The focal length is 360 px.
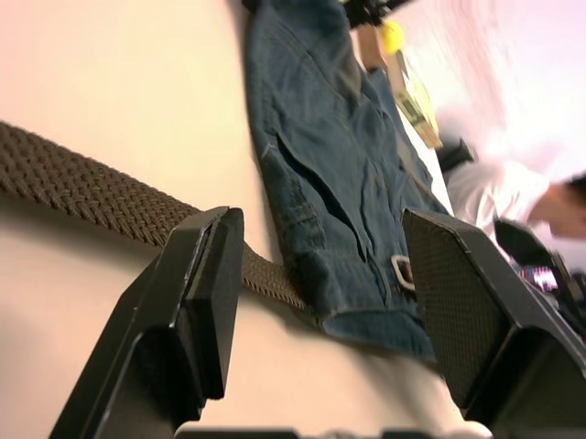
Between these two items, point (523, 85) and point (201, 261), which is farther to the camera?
point (523, 85)

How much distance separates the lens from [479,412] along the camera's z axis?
0.214ft

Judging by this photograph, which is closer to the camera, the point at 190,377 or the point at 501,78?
the point at 190,377

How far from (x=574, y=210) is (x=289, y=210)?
1.013 m

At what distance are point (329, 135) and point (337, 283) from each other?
15.6cm

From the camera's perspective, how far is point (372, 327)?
234mm

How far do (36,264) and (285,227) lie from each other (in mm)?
128

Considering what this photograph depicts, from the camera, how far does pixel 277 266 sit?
19.5 centimetres

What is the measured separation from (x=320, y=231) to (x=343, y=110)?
0.683 feet

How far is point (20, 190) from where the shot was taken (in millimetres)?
101

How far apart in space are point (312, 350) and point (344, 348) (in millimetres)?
34

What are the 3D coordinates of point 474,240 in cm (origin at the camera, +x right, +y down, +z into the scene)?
(3.7, 0.4, 7.2)

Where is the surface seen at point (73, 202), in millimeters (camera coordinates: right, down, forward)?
(-67, -5, 111)

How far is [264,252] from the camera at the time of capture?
0.195 metres

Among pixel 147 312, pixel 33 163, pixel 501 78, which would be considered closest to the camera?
pixel 147 312

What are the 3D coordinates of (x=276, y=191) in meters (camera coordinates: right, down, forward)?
(-0.009, -0.016, 0.215)

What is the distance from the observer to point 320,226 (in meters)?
0.225

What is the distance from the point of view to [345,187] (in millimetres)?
310

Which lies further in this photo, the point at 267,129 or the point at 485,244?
the point at 267,129

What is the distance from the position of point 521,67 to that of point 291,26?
2.581ft

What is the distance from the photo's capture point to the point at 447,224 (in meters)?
0.080

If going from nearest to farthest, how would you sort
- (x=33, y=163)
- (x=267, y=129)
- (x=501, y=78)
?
(x=33, y=163) < (x=267, y=129) < (x=501, y=78)

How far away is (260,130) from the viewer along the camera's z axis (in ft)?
0.752
